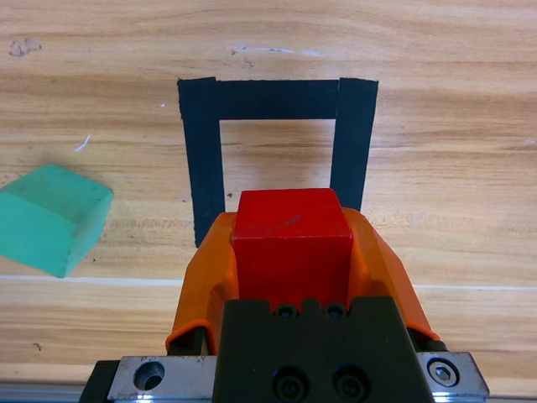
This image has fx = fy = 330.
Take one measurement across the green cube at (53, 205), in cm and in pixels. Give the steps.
Physical size ≈ 5.7 cm
Endpoints: (30, 266), (67, 169)
Size in pixels = sqrt((67 - 30)^2 + (266 - 169)^2) = 104 px
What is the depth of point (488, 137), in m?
0.177
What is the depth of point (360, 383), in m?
0.064
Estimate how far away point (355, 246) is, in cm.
11.2
